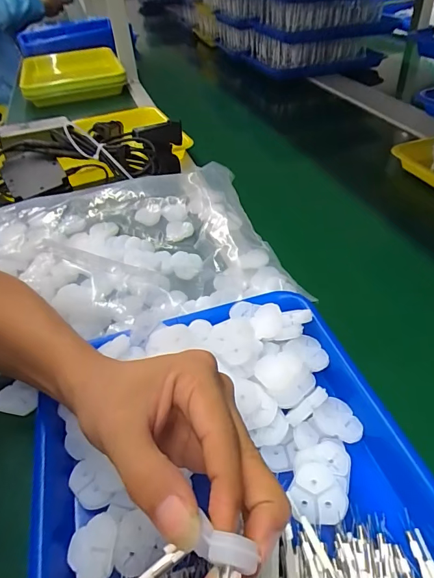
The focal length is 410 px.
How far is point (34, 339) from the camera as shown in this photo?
11.15 inches

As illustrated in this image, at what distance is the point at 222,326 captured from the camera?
32.9 centimetres

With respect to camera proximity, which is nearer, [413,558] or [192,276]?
[413,558]

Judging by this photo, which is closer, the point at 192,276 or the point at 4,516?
the point at 4,516

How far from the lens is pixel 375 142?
1.216 m

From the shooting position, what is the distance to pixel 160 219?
0.578 meters

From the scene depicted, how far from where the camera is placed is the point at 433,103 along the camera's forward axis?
55.1cm

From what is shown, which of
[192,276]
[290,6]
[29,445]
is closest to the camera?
[29,445]

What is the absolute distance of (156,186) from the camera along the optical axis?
54.9 cm

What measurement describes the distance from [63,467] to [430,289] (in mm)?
767

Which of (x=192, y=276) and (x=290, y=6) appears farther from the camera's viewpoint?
(x=290, y=6)

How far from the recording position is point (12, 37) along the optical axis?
5.141 ft

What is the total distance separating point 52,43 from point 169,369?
143.0cm

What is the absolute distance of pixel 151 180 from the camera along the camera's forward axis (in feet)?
1.763

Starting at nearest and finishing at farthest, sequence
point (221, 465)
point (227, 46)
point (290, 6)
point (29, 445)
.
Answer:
point (221, 465) < point (29, 445) < point (290, 6) < point (227, 46)

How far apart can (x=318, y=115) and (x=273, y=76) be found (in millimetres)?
170

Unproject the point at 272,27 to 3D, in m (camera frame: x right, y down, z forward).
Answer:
(0.144, -0.676, 1.052)

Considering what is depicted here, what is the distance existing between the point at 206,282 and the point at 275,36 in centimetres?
92.1

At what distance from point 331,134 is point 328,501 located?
1120 mm

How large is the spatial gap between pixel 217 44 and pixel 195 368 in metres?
1.440

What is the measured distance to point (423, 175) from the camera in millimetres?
592

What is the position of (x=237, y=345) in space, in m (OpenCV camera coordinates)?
(0.016, 0.045, 0.324)

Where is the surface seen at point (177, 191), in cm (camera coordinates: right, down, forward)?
(-5.4, -13.4, 55.7)
